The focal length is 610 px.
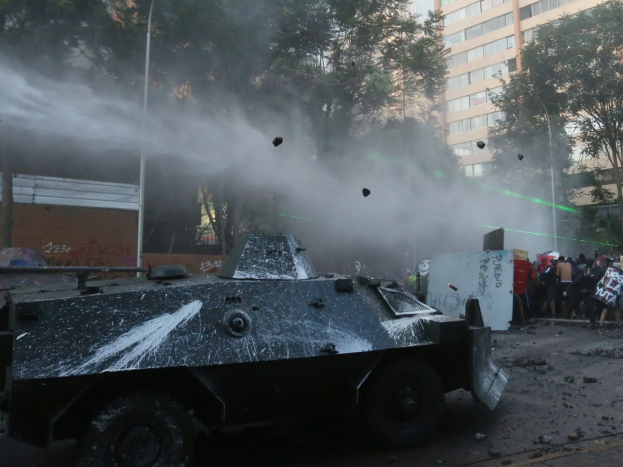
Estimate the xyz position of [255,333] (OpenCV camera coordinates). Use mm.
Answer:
(-470, 834, 5108)

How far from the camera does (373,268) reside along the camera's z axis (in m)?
29.4

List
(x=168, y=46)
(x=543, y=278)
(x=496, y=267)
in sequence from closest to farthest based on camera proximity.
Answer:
1. (x=496, y=267)
2. (x=543, y=278)
3. (x=168, y=46)

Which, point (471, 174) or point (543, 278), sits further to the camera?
point (471, 174)

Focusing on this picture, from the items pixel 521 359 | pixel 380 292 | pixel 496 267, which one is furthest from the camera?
pixel 496 267

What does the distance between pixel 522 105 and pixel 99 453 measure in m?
33.0

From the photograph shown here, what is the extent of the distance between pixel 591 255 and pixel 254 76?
23.1m

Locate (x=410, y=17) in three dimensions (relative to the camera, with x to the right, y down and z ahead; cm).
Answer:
(407, -897, 2516)

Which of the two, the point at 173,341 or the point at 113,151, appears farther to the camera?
the point at 113,151

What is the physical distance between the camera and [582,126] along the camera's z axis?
32.3m

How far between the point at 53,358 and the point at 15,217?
45.0 feet

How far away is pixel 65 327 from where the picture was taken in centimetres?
450

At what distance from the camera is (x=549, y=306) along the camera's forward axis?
1665cm

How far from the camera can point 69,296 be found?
4695mm

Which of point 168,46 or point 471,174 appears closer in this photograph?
point 168,46

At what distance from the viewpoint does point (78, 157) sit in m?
18.3

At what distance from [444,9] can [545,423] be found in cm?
5864

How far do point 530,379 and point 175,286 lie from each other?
226 inches

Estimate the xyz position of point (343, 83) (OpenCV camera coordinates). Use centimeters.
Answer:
(122, -583, 2355)

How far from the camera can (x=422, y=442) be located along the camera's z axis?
227 inches

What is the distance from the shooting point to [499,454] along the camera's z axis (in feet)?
17.9

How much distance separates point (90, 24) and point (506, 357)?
47.9ft

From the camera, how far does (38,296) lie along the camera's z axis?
16.2 feet
